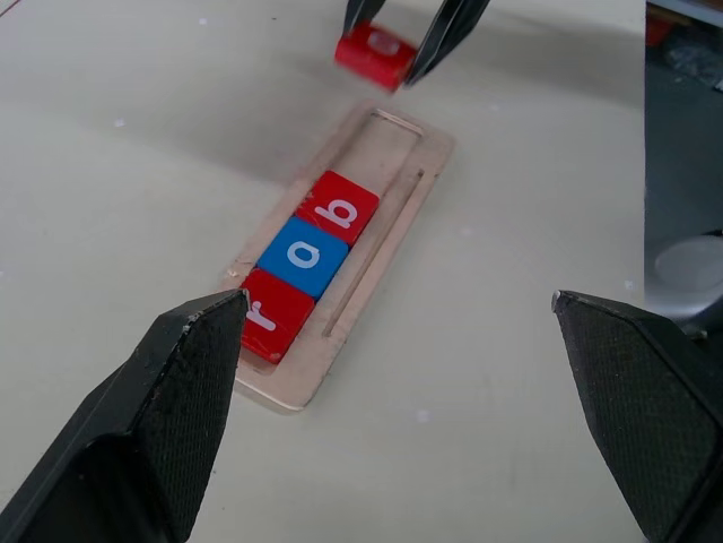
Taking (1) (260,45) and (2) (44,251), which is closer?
(2) (44,251)

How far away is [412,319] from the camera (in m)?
0.199

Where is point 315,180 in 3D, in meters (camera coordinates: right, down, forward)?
(-0.023, -0.046, 0.223)

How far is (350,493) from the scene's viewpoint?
16.4 cm

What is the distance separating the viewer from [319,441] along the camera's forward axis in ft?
0.560

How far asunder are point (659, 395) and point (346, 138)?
20.1 centimetres

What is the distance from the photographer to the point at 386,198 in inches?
8.82

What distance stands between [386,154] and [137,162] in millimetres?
124

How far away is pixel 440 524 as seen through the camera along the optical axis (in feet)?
0.535

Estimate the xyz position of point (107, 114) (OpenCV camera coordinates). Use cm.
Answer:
(-12.7, -7.9, 22.1)

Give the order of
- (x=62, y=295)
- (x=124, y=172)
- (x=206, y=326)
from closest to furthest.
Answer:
(x=206, y=326) → (x=62, y=295) → (x=124, y=172)

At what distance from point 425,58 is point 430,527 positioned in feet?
0.625

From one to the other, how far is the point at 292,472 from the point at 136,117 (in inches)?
7.32

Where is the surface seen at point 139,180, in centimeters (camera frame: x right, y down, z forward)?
(-10.4, -4.3, 20.8)

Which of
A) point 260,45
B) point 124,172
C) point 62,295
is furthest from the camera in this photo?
point 260,45

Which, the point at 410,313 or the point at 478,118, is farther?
the point at 478,118

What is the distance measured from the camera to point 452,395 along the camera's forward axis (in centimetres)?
18.6

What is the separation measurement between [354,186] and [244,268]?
0.066m

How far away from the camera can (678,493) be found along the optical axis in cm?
6.2

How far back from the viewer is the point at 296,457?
0.167m

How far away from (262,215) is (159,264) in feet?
0.165

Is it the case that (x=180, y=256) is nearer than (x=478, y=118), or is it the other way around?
(x=180, y=256)

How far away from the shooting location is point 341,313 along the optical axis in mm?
195
